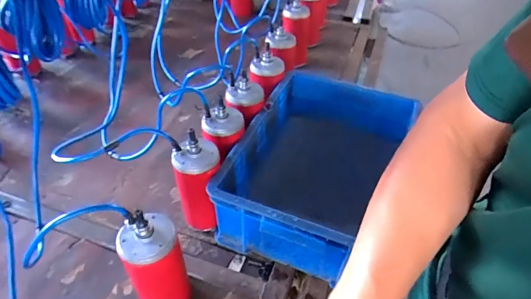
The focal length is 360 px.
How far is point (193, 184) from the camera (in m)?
0.590
